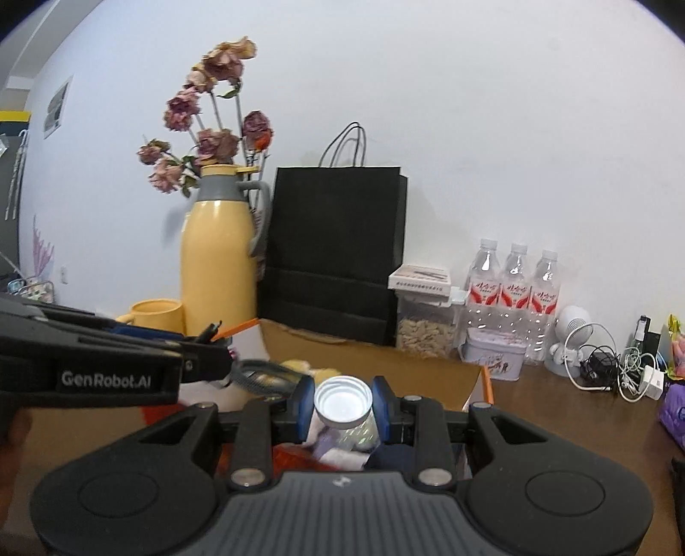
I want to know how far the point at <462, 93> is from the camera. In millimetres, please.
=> About 512mm
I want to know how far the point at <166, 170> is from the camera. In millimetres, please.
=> About 511mm
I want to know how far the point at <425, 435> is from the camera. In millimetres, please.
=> About 75mm
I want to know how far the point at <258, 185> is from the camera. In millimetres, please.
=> About 476mm
